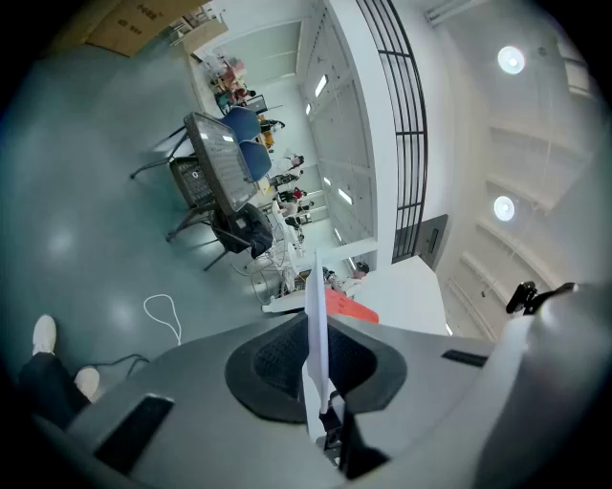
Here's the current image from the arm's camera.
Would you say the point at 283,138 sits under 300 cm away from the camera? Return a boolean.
False
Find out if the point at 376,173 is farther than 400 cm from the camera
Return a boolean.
False
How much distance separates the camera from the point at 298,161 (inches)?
~112.0 in.
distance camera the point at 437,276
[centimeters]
~451.4 cm.
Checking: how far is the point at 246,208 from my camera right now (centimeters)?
~131.8 cm.
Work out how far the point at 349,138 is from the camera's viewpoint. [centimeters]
~320.3 cm.
